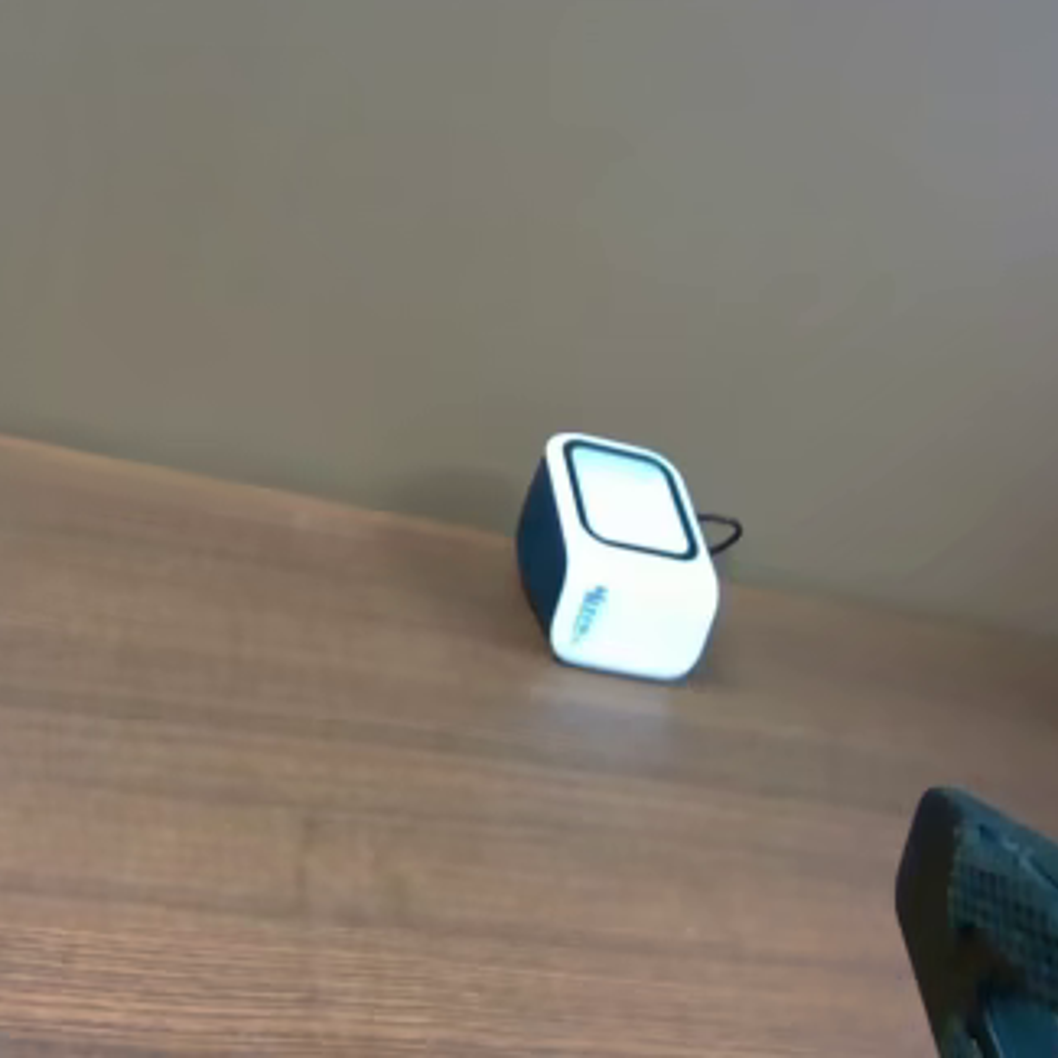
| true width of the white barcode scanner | 4 inches |
